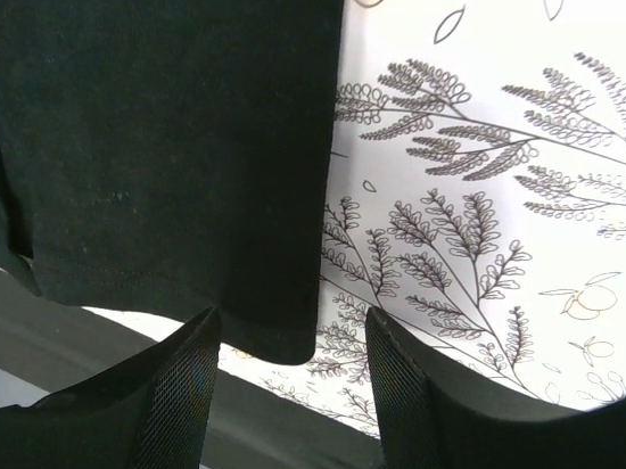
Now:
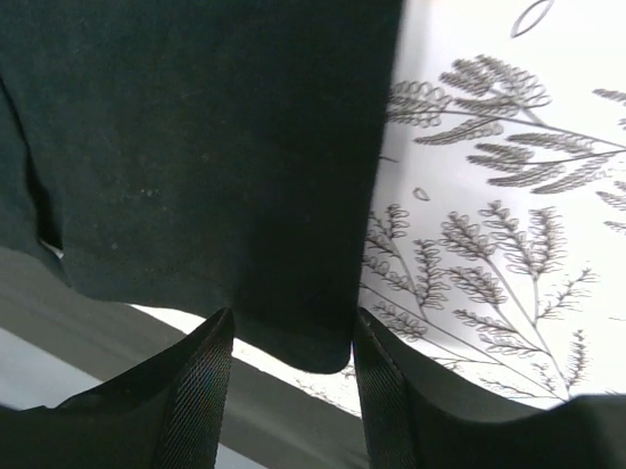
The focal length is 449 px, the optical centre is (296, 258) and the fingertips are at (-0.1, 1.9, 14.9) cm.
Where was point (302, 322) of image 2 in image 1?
[268, 317]
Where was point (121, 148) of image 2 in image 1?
[92, 153]
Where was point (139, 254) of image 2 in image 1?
[109, 257]
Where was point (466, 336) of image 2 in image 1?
[419, 322]
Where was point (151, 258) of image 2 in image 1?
[122, 261]
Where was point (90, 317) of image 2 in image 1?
[59, 332]
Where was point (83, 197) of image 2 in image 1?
[57, 203]
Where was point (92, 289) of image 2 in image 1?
[62, 295]
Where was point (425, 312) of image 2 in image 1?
[380, 300]
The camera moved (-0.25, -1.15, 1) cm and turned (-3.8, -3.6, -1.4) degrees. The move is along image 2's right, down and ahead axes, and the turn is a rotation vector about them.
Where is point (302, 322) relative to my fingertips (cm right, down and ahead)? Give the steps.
Match in image 1: (268, 317)
Lens distortion: small
Without the rotation = (268, 317) rotated by (3.8, 3.6, 1.4) degrees = (295, 286)
Shift in y = 286 - 322 = -36 px
Pixels from centre = 286 - 258 = 28 px
Depth = (focal length * move down - pixels from centre * move ahead) / shift = (449 * (-1.15) - 28 * 1) / (-36) = (-516.35 - 28) / (-36) = -544.35 / (-36) = 15.1 cm
Right of the camera = (x - centre x) * depth / focal length = (302 - 296) * 15.1 / 449 = 0.2 cm
Down from the camera = (y - centre y) * depth / focal length = (322 - 258) * 15.1 / 449 = 2.2 cm
From the fingertips = (right, down, depth) - fingertips = (0.2, 2.2, 15.1) - (-0.1, 1.9, 14.9) = (0.3, 0.3, 0.2) cm
Is that point where the fingertips would close? yes
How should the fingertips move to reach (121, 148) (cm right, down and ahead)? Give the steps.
Match in image 1: (92, 153)
Lens distortion: small
Without the rotation = (92, 153) rotated by (3.8, 3.6, 1.4) degrees = (125, 120)
Shift in y = 120 - 148 = -28 px
Pixels from centre = 120 - 258 = -138 px
Depth = (focal length * move down - pixels from centre * move ahead) / shift = (449 * (-1.15) - (-138) * 1) / (-28) = (-516.35 - (-138)) / (-28) = -378.35 / (-28) = 13.5 cm
Right of the camera = (x - centre x) * depth / focal length = (121 - 296) * 13.5 / 449 = -5.3 cm
Down from the camera = (y - centre y) * depth / focal length = (148 - 258) * 13.5 / 449 = -3.3 cm
From the fingertips = (right, down, depth) - fingertips = (-5.3, -3.3, 13.5) - (-0.1, 1.9, 14.9) = (-5.2, -5.2, -1.4) cm
Is that point where the fingertips would close? no
